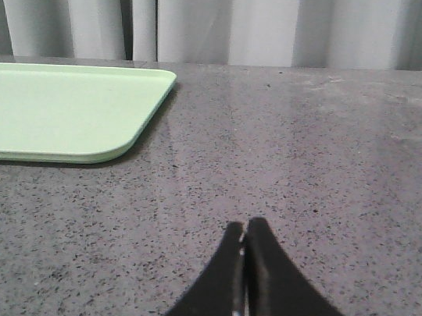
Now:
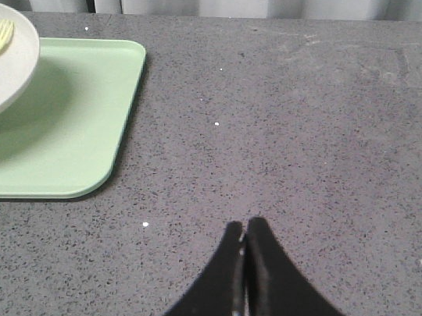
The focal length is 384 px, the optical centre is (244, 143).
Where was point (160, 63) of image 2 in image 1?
[189, 88]
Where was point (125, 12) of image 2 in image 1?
[159, 61]
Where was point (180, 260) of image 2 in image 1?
[199, 214]
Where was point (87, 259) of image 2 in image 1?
[95, 209]
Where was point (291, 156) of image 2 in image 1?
[320, 147]
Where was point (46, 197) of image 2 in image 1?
[61, 159]
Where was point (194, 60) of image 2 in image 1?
[221, 87]
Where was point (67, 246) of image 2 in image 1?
[74, 199]
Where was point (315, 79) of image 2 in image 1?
[341, 100]
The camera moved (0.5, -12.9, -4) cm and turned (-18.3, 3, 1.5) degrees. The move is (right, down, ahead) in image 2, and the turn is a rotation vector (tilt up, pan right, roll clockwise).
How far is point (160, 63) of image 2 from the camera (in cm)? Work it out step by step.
Match in image 1: (189, 88)
Lens distortion: small
Without the rotation = (189, 88) rotated by (18.3, -3, -1.5) degrees = (158, -47)
Disparity in y = -47 - 63 = -110 px
Pixels from centre = -47 - 143 = -190 px
Depth = (focal length * move down - pixels from centre * move ahead) / disparity = (384 * (-12.9) - (-190) * (-4)) / (-110) = (-4953.6 - 760) / (-110) = -5713.6 / (-110) = 51.9 cm
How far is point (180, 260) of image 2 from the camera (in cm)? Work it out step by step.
Match in image 1: (199, 214)
Lens distortion: small
Without the rotation = (199, 214) rotated by (18.3, -3, -1.5) degrees = (179, 92)
Disparity in y = 92 - 260 = -168 px
Pixels from centre = 92 - 143 = -51 px
Depth = (focal length * move down - pixels from centre * move ahead) / disparity = (384 * (-12.9) - (-51) * (-4)) / (-168) = (-4953.6 - 204) / (-168) = -5157.6 / (-168) = 30.7 cm
